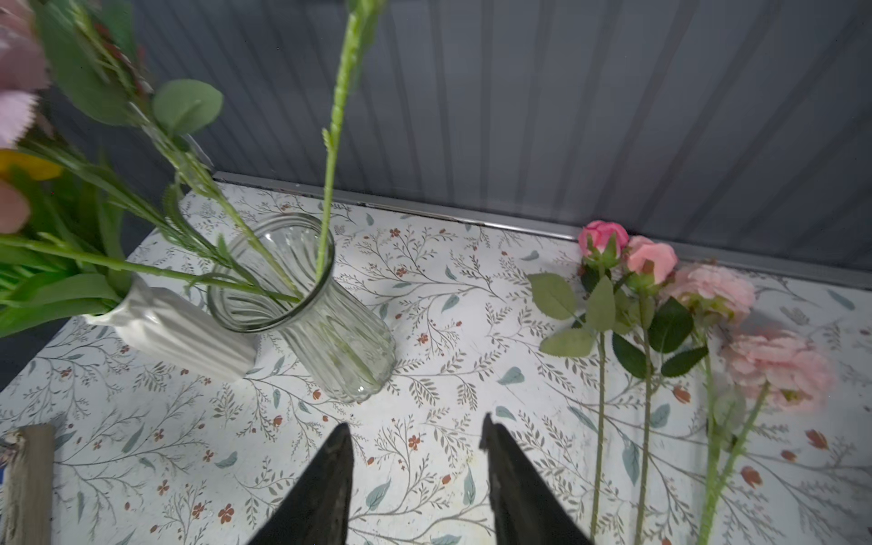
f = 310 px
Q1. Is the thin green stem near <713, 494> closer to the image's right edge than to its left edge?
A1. Yes.

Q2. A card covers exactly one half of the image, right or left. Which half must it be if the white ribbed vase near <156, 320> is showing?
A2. Right.

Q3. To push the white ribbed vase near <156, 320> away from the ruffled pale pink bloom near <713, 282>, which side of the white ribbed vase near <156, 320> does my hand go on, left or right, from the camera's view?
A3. Right.

